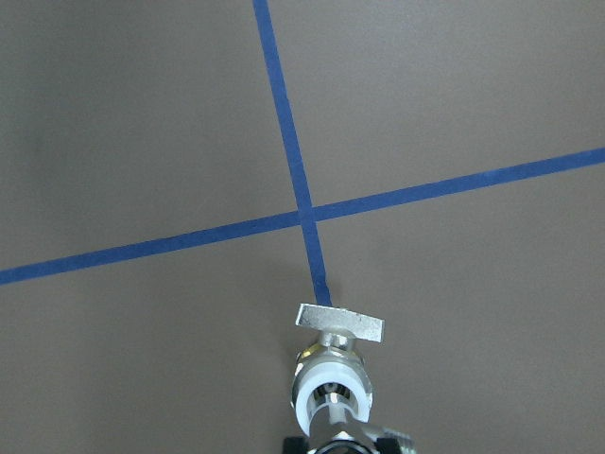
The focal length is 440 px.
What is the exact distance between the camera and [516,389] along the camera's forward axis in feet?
0.929

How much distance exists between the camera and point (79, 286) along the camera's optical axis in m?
0.302

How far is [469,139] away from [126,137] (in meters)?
0.237

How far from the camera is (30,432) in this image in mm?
298

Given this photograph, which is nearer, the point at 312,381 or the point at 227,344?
the point at 312,381

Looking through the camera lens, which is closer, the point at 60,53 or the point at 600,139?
the point at 600,139

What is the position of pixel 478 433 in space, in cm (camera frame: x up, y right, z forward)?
(-13.5, 11.4, 28.3)

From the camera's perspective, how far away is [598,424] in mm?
279

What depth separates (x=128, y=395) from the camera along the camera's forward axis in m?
0.296

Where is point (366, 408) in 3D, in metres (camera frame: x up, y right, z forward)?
(-0.083, 0.029, 0.198)

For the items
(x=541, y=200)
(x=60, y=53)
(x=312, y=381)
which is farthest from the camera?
(x=60, y=53)

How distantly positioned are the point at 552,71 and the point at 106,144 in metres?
0.311

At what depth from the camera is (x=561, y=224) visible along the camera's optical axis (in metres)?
0.288

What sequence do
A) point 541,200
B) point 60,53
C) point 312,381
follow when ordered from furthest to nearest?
point 60,53 > point 541,200 > point 312,381

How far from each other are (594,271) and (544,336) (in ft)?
0.176

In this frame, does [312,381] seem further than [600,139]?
No

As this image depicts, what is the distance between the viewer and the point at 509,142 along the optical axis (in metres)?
0.293

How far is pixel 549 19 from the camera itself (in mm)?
296

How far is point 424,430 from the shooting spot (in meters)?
0.285

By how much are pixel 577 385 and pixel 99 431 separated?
0.318 metres

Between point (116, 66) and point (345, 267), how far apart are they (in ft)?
0.705

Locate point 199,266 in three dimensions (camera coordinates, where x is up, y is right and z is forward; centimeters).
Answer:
(-2.8, -7.0, 29.8)

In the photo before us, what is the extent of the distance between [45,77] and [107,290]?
16.0 centimetres
